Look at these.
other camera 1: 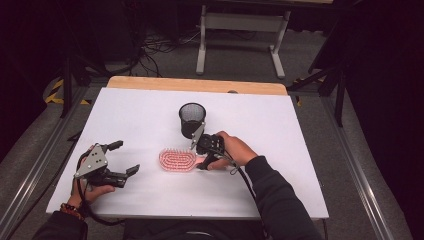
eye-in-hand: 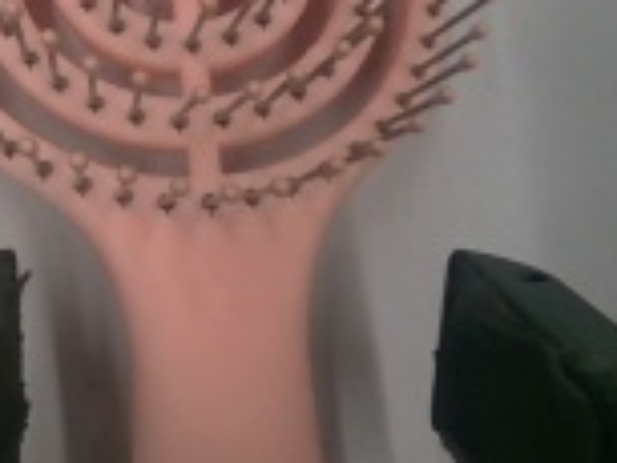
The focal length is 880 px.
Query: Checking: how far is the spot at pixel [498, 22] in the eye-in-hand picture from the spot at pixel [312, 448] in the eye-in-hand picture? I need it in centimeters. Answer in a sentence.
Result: The distance separating the spot at pixel [498, 22] in the eye-in-hand picture and the spot at pixel [312, 448] in the eye-in-hand picture is roughly 7.3 centimeters.
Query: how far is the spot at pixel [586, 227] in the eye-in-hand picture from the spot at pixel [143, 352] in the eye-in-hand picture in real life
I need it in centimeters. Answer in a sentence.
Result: The Euclidean distance from the spot at pixel [143, 352] in the eye-in-hand picture to the spot at pixel [586, 227] in the eye-in-hand picture measures 7.0 centimeters.
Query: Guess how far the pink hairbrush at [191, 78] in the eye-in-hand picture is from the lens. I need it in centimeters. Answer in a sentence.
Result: By my estimate, the pink hairbrush at [191, 78] in the eye-in-hand picture is 10.6 centimeters from the camera.
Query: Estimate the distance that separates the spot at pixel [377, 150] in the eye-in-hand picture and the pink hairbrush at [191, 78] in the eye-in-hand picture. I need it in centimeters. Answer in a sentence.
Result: The segment joining the spot at pixel [377, 150] in the eye-in-hand picture and the pink hairbrush at [191, 78] in the eye-in-hand picture has a length of 2.4 centimeters.
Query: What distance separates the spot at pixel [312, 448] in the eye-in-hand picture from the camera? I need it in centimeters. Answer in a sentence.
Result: The range from the camera to the spot at pixel [312, 448] in the eye-in-hand picture is 9.4 centimeters.
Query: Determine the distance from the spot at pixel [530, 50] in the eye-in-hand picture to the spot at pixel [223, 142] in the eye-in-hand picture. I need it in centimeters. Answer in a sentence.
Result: The spot at pixel [530, 50] in the eye-in-hand picture and the spot at pixel [223, 142] in the eye-in-hand picture are 5.4 centimeters apart.
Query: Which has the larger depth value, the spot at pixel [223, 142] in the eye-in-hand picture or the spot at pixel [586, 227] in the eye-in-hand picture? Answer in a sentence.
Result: Of the spot at pixel [223, 142] in the eye-in-hand picture and the spot at pixel [586, 227] in the eye-in-hand picture, the more distant from the viewpoint is the spot at pixel [586, 227] in the eye-in-hand picture.
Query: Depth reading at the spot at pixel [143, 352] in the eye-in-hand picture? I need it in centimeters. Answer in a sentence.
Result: The spot at pixel [143, 352] in the eye-in-hand picture sits 9.8 centimeters from the camera.
